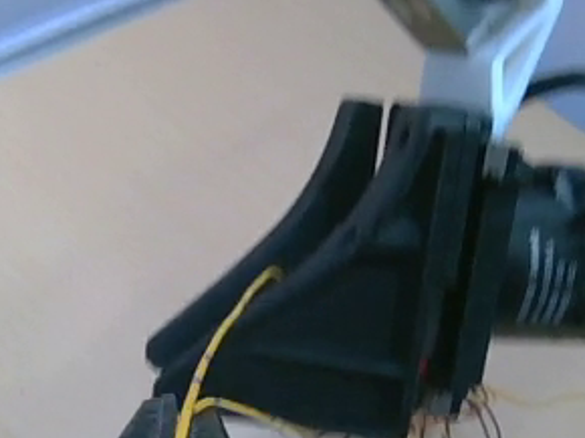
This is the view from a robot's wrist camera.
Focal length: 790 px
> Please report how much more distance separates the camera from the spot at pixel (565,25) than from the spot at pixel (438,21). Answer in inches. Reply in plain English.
Taking the spot at pixel (438,21) as the reference, the spot at pixel (565,25) is farther away by 21.6 inches.
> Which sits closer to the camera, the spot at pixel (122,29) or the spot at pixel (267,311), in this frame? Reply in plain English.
Looking at the spot at pixel (122,29) and the spot at pixel (267,311), the camera sits closer to the spot at pixel (267,311).
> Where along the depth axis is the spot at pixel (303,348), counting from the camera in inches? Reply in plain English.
The distance from the camera to the spot at pixel (303,348) is 9.5 inches.
